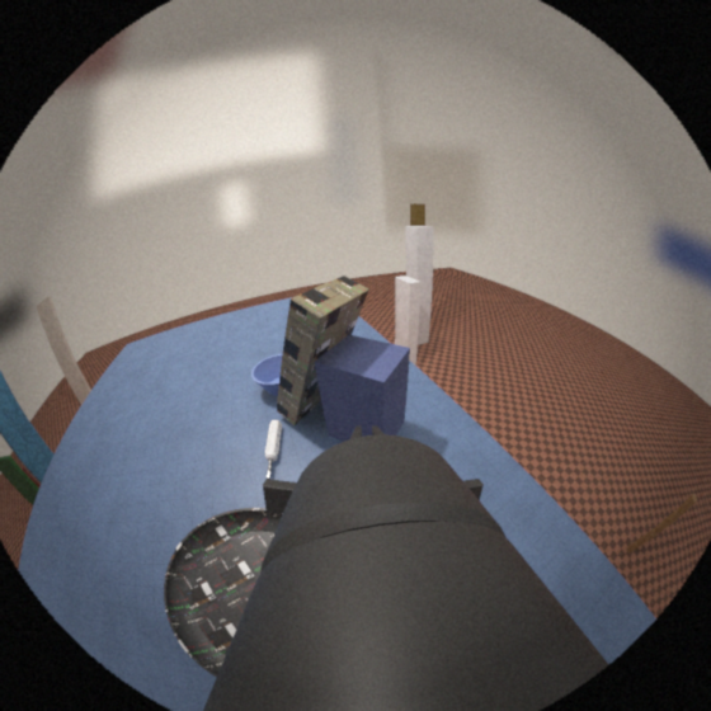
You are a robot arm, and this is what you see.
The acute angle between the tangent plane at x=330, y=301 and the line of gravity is 65 degrees.
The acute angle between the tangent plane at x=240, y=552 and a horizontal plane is 0 degrees.
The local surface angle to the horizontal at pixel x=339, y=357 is 0 degrees.
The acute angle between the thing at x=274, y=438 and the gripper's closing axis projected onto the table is 82 degrees.
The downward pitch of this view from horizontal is 31 degrees.
